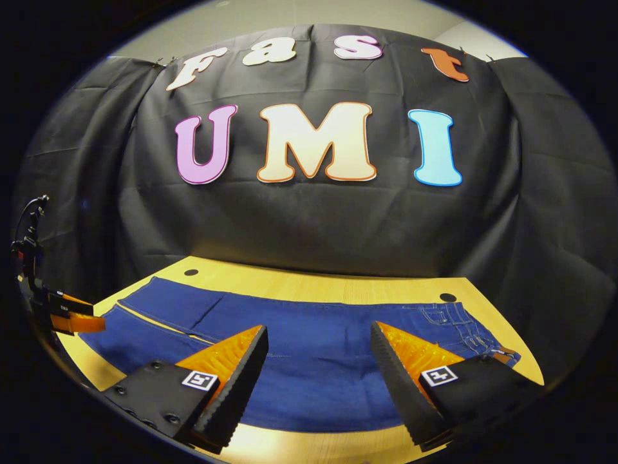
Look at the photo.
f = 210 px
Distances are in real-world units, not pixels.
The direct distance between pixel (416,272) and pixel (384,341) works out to 595 millimetres.
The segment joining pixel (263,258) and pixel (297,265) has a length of 118 millimetres.
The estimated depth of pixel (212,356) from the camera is 91 millimetres.
